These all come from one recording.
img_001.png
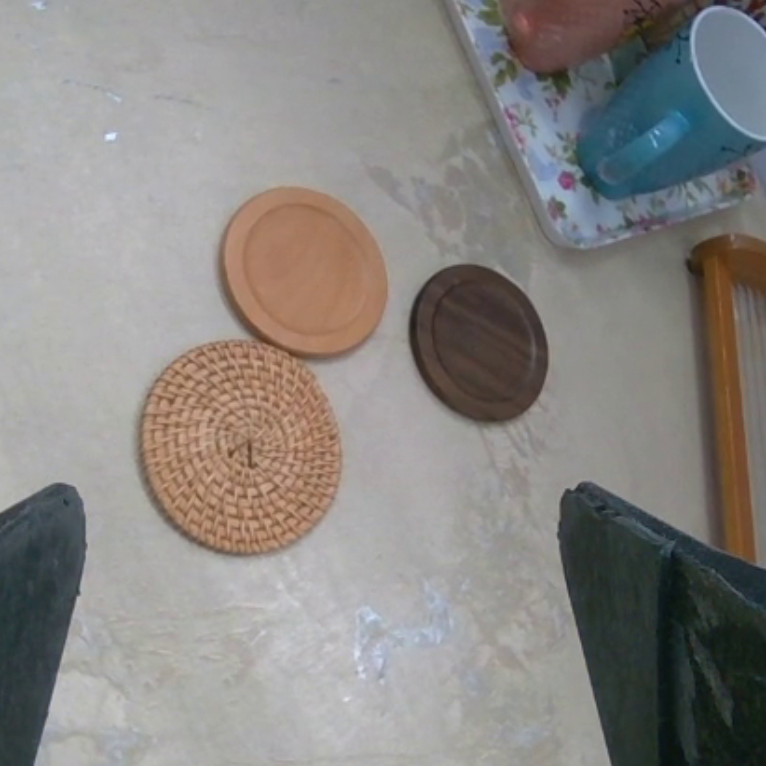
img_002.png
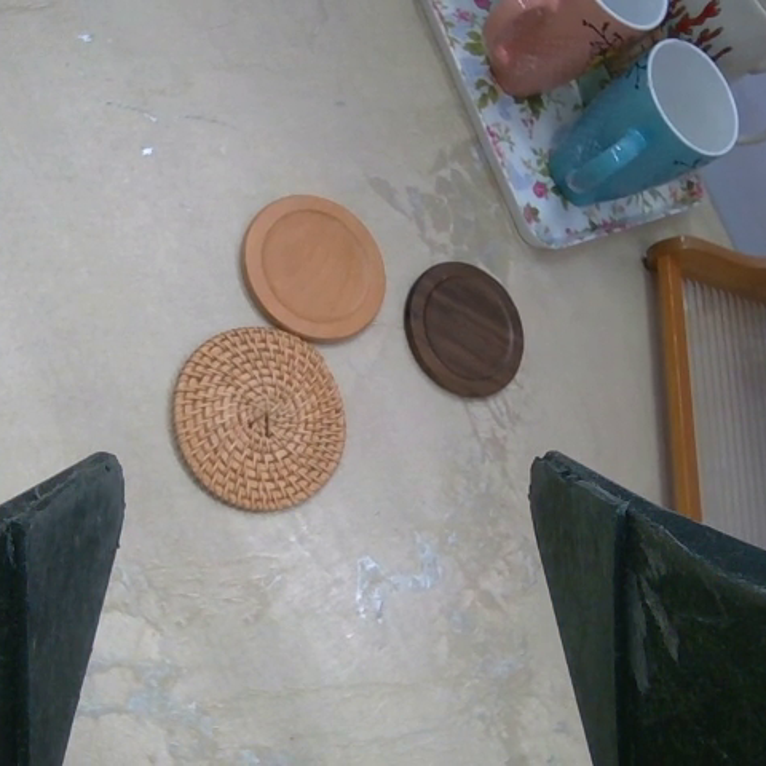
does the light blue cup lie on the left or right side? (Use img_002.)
right
